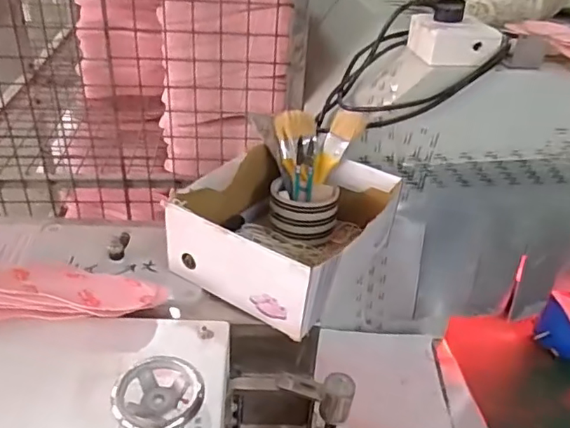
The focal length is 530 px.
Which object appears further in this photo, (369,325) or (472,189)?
(369,325)

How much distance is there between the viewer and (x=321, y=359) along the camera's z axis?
78.8cm

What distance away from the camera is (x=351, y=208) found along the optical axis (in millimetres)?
694

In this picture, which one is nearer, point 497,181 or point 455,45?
point 455,45

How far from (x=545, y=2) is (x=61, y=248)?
0.783 metres

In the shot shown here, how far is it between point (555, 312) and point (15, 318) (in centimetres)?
81.9

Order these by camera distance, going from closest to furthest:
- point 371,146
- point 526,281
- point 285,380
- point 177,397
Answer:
point 177,397, point 285,380, point 371,146, point 526,281

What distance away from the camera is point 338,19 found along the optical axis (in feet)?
3.369

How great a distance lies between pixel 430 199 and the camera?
744mm

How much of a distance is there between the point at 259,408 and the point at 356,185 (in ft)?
0.955

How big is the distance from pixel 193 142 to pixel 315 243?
330 millimetres

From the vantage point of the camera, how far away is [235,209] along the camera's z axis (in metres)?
0.665

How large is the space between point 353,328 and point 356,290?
81 millimetres

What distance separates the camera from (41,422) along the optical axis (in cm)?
41.6

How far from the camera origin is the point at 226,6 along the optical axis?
2.492 ft

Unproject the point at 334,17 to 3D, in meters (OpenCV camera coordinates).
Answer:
(0.095, -0.379, 1.033)

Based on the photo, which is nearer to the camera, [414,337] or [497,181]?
[497,181]

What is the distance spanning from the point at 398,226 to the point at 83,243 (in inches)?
16.77

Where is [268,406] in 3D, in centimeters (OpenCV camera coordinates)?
(-2.0, 22.4, 62.1)

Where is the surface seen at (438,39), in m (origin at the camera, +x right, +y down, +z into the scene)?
(0.182, -0.207, 0.636)

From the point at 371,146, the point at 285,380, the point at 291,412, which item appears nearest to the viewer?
the point at 285,380

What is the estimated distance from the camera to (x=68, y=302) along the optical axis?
495 millimetres

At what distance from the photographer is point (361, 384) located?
2.528ft
